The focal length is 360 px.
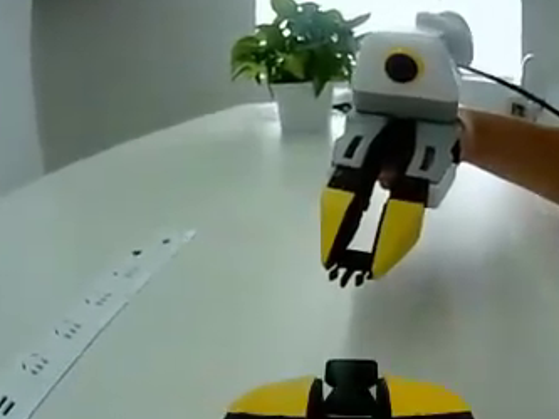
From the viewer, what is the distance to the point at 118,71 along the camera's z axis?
8.223 ft

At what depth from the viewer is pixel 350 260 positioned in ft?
0.637

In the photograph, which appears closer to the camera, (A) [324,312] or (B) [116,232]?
(A) [324,312]

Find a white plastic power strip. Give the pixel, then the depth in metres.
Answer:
(73, 339), 0.223 metres

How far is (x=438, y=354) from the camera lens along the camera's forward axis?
184mm

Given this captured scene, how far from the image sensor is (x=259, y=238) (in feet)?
1.153

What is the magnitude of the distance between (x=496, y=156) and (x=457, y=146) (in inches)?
3.92

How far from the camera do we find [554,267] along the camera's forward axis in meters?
0.241

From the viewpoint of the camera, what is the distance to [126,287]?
0.936 feet

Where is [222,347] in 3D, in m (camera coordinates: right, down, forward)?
(-0.039, 0.087, 0.214)

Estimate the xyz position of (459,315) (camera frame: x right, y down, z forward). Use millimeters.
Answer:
(120, 74, 213)

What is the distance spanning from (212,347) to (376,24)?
7.632 ft

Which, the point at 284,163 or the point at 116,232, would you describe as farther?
the point at 284,163

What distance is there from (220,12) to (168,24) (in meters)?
0.423

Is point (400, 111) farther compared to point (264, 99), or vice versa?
point (264, 99)

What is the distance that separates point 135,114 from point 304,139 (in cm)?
228.1

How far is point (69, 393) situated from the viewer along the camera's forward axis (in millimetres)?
175

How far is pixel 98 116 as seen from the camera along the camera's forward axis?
269.5 centimetres
